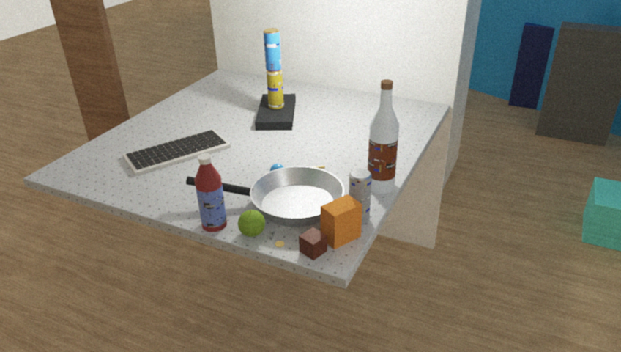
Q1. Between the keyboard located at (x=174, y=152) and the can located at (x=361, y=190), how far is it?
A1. 2.1 feet.

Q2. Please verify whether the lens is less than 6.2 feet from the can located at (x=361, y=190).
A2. Yes.

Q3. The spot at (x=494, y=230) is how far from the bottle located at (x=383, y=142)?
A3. 4.1 feet.

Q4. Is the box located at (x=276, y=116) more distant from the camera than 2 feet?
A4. Yes.

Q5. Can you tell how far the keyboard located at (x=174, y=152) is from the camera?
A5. 5.0 feet.

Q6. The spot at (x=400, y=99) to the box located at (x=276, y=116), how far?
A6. 1.6 feet.

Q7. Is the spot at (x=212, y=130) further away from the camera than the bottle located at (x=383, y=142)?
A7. Yes.

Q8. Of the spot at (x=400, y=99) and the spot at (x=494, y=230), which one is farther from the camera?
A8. The spot at (x=494, y=230).

